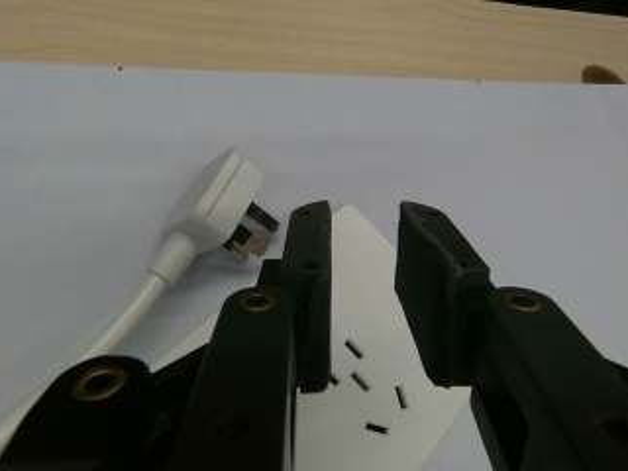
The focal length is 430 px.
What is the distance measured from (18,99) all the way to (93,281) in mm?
87

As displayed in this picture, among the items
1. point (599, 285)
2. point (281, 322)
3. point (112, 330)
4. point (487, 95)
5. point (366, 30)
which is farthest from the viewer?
point (366, 30)

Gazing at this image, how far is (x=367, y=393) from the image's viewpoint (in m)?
0.144

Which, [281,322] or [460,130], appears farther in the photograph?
[460,130]

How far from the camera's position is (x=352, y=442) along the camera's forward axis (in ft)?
0.448

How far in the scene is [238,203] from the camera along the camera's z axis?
0.151 meters

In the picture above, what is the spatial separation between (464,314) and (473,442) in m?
0.120

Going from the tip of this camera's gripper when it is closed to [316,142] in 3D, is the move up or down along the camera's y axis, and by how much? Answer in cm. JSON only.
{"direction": "up", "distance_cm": 4.8}

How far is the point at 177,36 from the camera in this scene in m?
0.239

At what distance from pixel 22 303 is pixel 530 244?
224mm

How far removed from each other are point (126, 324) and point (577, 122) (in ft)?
0.914

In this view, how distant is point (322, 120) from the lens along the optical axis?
0.215 meters

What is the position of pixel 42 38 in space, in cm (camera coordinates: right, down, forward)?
(-13.5, -9.9, 21.9)

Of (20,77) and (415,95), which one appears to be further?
(415,95)

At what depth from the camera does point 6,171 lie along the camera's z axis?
0.170 m

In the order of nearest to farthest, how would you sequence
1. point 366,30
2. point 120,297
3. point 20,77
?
point 120,297
point 20,77
point 366,30

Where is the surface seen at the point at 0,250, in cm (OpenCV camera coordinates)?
(-11.3, 0.5, 15.8)

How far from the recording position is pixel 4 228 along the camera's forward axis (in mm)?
161

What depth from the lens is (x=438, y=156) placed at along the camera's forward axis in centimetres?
22.4

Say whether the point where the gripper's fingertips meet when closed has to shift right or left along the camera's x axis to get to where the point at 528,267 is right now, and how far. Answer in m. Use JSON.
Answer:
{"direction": "right", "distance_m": 0.093}

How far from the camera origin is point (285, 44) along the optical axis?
0.256 meters

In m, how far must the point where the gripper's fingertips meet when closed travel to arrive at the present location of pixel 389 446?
0.074

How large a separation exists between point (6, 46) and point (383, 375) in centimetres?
23.2

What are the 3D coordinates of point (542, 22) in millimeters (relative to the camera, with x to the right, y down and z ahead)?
(184, -172, 331)

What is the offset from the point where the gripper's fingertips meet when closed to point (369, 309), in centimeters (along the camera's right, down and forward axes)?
(0.5, 2.5, 4.5)

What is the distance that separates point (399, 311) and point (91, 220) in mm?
124

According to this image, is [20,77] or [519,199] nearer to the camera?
[20,77]
